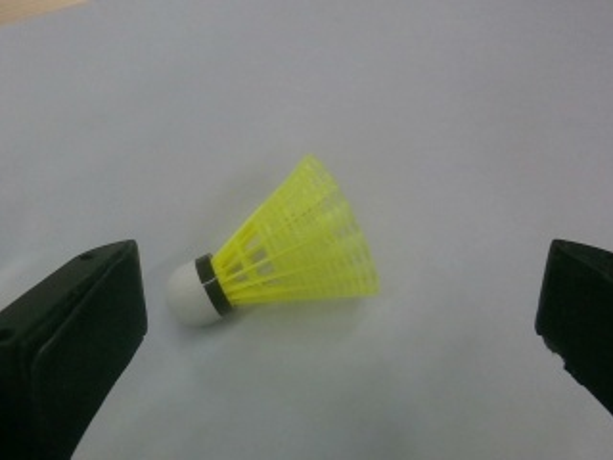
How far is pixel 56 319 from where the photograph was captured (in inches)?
2.45

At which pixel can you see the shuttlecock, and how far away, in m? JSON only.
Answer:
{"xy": [295, 252], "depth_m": 0.157}

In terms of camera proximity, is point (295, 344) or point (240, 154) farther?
point (240, 154)

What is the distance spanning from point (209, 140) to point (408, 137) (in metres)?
0.118

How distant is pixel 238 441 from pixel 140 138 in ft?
0.499

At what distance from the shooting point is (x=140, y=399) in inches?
6.42

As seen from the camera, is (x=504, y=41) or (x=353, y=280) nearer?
(x=353, y=280)

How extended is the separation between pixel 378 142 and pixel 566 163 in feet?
0.423

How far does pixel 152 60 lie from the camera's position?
236 mm

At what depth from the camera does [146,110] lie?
0.727 ft

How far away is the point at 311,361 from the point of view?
18.3 centimetres

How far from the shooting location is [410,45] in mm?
290

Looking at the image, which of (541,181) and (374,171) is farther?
(541,181)

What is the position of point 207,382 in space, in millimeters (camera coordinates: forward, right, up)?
(171, -41, -63)

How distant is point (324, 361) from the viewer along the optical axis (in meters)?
0.184

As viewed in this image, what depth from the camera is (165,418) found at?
0.162 m

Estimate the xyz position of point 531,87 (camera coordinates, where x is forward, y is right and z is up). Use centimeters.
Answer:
(29.7, 16.0, 10.2)

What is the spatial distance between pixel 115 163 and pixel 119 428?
121 mm
